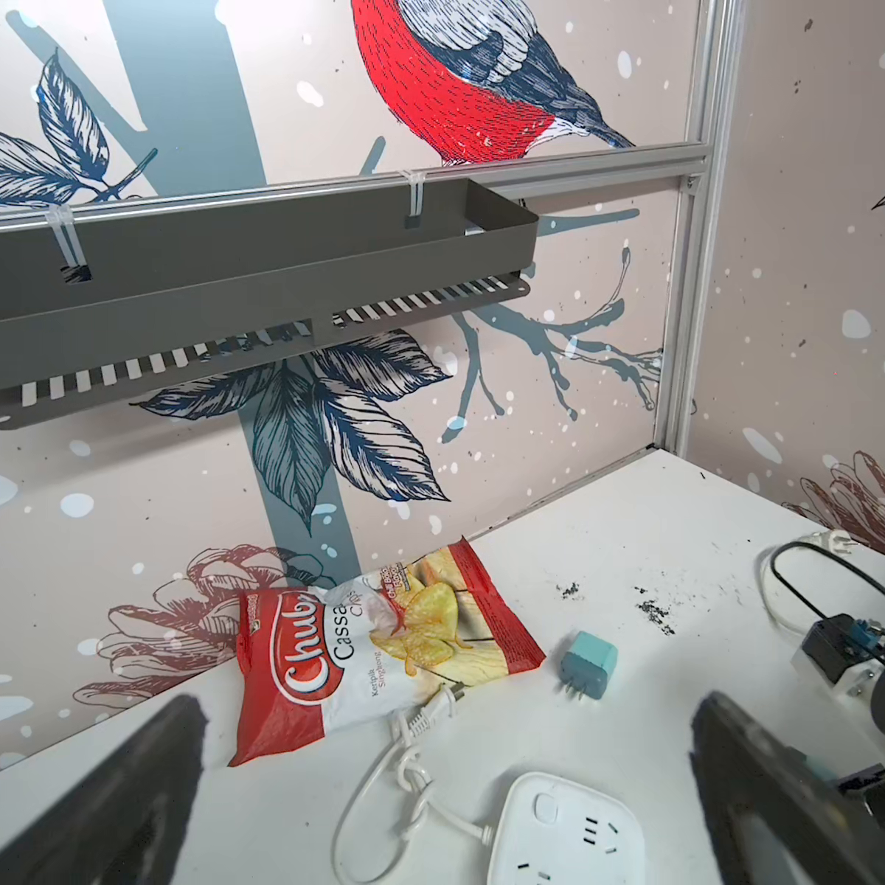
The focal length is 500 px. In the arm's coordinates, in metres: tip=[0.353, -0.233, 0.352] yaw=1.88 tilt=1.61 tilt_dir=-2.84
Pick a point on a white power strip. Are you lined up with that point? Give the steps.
White power strip: at (568, 834)
Going straight down, the gripper lands: below the picture
Offset right in the picture ≈ 0.062 m
Offset up in the picture ≈ 0.142 m
Picture right, in the arm's axes = (cos(yaw), sin(yaw)) = (cos(1.88), sin(1.88)) = (-0.304, 0.953)
Picture up, in the arm's axes = (-sin(yaw), cos(yaw)) = (-0.953, -0.304)
Move = offset right × picture right + offset up × picture up = 0.062 × (-0.304, 0.953) + 0.142 × (-0.953, -0.304) = (-0.154, 0.016) m
Goal = tip + move = (0.353, -0.233) + (-0.154, 0.016) = (0.199, -0.217) m
Distance to move = √((-0.154)² + 0.016²) = 0.155 m
Lined up (within 0.02 m)? 0.155 ≥ 0.02, so no
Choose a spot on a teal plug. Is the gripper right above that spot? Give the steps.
Teal plug: at (588, 668)
Going straight down, the gripper lands: below the picture
Offset right in the picture ≈ 0.112 m
Offset up in the picture ≈ 0.270 m
Picture right, in the arm's axes = (cos(yaw), sin(yaw)) = (cos(1.88), sin(1.88)) = (-0.304, 0.953)
Picture up, in the arm's axes = (-sin(yaw), cos(yaw)) = (-0.953, -0.304)
Move = offset right × picture right + offset up × picture up = 0.112 × (-0.304, 0.953) + 0.270 × (-0.953, -0.304) = (-0.291, 0.025) m
Goal = tip + move = (0.353, -0.233) + (-0.291, 0.025) = (0.062, -0.208) m
Distance to move = √((-0.291)² + 0.025²) = 0.292 m
Lined up (within 0.02 m)? 0.292 ≥ 0.02, so no
